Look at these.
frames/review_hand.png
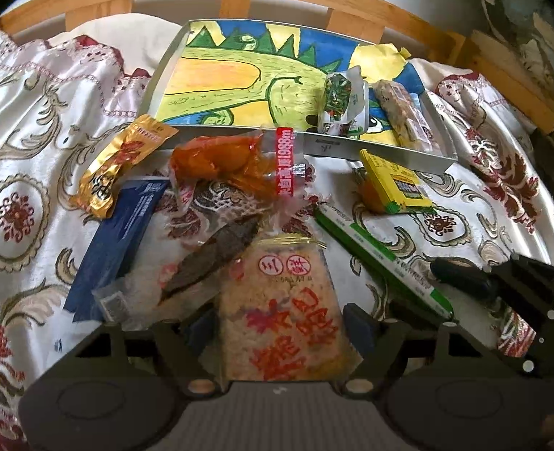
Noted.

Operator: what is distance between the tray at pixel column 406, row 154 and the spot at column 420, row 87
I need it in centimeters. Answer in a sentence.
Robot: In the real scene, the tray at pixel column 406, row 154 and the spot at column 420, row 87 are separated by 16.6 centimetres, point to point.
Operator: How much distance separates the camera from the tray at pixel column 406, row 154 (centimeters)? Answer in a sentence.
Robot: Looking through the camera, the tray at pixel column 406, row 154 is about 25.1 centimetres away.
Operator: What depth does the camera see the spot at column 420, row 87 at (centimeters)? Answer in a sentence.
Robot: From the viewpoint of this photo, the spot at column 420, row 87 is 31.7 centimetres away.
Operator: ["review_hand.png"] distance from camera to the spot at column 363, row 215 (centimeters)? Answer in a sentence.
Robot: In camera coordinates, the spot at column 363, row 215 has a depth of 22.5 centimetres.
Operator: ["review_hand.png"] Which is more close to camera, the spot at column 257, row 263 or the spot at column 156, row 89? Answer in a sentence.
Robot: Out of the spot at column 257, row 263 and the spot at column 156, row 89, closest to the camera is the spot at column 257, row 263.
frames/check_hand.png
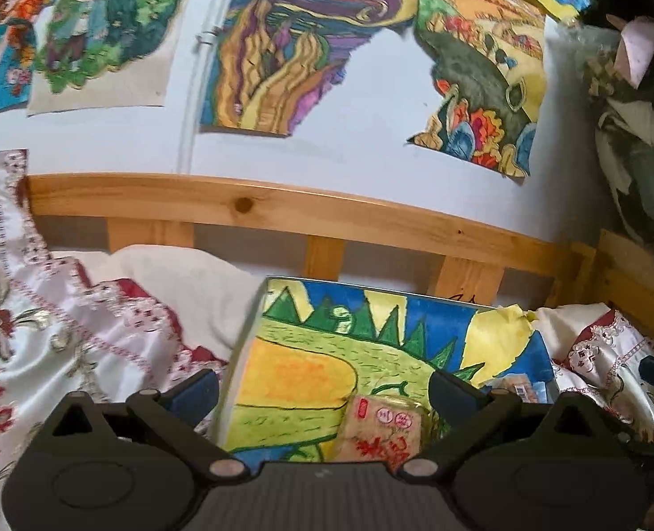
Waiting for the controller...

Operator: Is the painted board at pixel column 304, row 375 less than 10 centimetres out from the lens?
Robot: Nope
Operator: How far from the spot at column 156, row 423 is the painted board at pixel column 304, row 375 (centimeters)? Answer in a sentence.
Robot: Going straight from the painted board at pixel column 304, row 375 to the spot at column 156, row 423 covers 25.6 centimetres.
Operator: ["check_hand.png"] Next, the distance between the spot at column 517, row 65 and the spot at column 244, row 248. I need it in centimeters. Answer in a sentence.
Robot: A string stretched from the spot at column 517, row 65 to the spot at column 244, row 248 would measure 52.5 centimetres.
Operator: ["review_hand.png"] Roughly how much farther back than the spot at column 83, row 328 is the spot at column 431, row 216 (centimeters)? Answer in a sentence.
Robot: The depth of the spot at column 431, row 216 minus the depth of the spot at column 83, row 328 comes out to 12.6 centimetres.
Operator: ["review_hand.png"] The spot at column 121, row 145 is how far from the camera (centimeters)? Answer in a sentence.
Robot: The depth of the spot at column 121, row 145 is 19.4 centimetres.
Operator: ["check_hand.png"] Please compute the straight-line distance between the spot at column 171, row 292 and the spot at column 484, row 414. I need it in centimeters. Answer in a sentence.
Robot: From the spot at column 171, row 292 to the spot at column 484, row 414 it is 33.3 centimetres.
